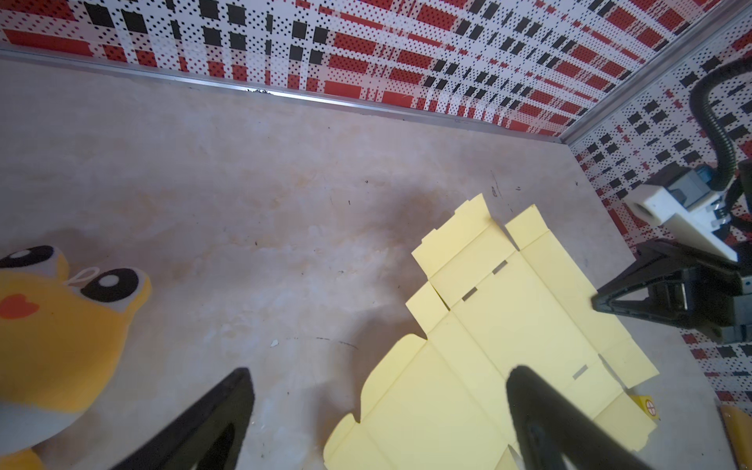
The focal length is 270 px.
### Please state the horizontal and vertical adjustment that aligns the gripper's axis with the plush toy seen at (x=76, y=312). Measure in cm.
19.1cm to the left and 3.0cm down.

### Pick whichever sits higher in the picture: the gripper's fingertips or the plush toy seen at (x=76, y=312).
The plush toy seen at (x=76, y=312).

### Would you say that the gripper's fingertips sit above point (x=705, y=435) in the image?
Yes.

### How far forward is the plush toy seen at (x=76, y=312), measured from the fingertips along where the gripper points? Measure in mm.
Approximately 70mm.

